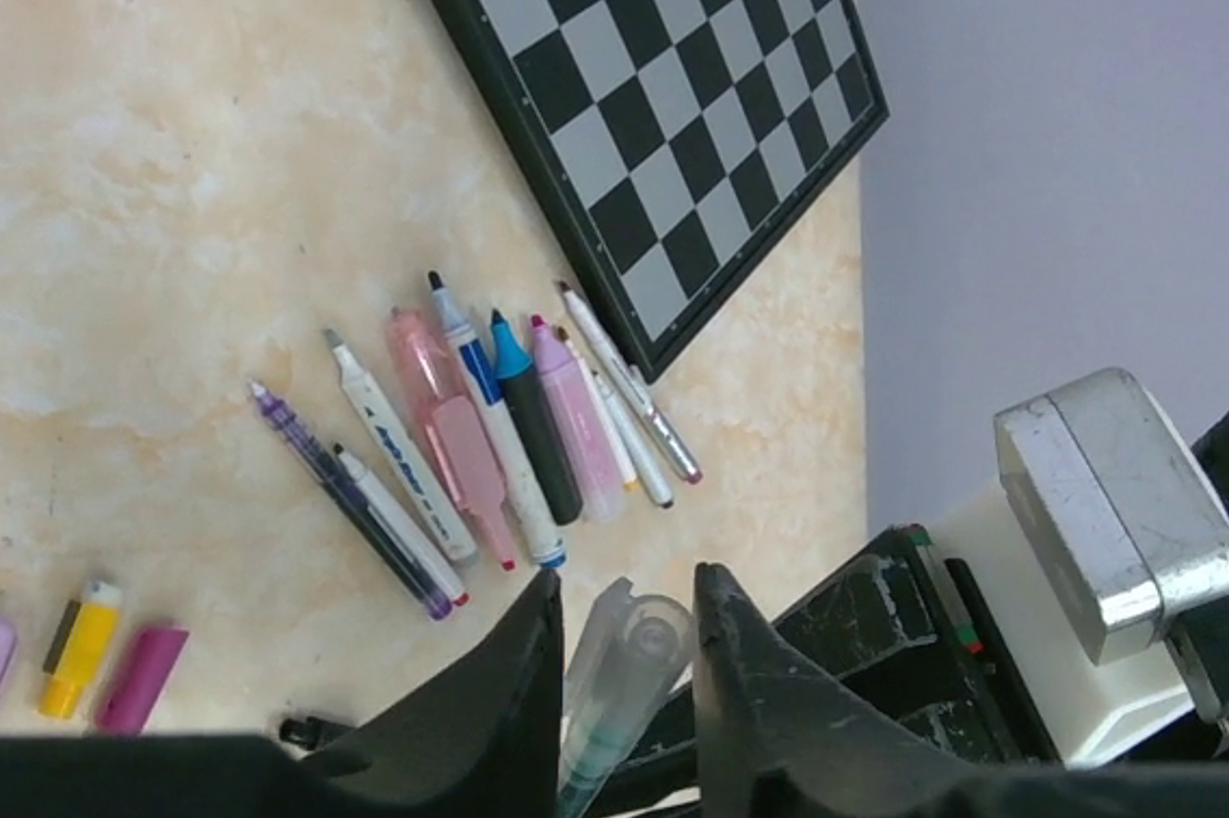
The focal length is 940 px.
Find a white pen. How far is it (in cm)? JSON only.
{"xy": [360, 388], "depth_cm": 35.3}
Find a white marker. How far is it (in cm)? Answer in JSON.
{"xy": [654, 477], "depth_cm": 47.7}
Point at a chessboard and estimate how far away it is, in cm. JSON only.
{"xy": [674, 70], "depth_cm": 46.8}
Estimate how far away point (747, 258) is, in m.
0.514
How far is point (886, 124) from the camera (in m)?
0.695
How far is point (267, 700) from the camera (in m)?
0.334
